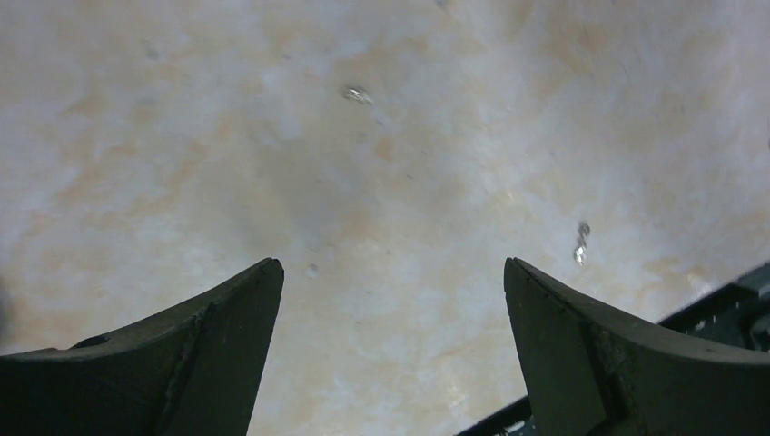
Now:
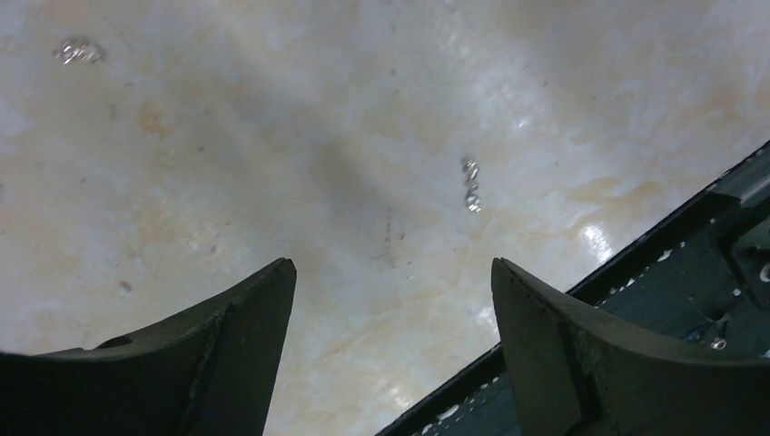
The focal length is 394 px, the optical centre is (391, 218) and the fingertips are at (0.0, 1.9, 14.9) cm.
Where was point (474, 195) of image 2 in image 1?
[581, 250]
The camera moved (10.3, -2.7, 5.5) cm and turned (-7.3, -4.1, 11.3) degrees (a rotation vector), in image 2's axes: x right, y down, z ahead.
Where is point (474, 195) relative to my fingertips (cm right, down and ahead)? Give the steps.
Same point in image 1: (581, 250)
Lens distortion: small
With the camera's turn undone = (581, 250) rotated by (7.3, 4.1, -11.3) degrees = (615, 158)
Parallax in x = 615 - 474 = 141 px
Pixels from centre = 615 - 391 = 224 px
Depth = (focal length × move right - pixels from centre × move ahead) / parallax = (394 × 10.3 - 224 × 5.5) / 141 = (4058.2 - 1232) / 141 = 2826.2 / 141 = 20.0 cm
Right of the camera = (x - centre x) × depth / focal length = (474 - 391) × 20.0 / 394 = 4.2 cm
Down from the camera = (y - centre y) × depth / focal length = (195 - 218) × 20.0 / 394 = -1.2 cm
From the fingertips = (right, down, depth) - fingertips = (4.2, -1.2, 20.0) - (0.0, 1.9, 14.9) = (4.2, -3.1, 5.1) cm
Would the fingertips close on that exact spot? no
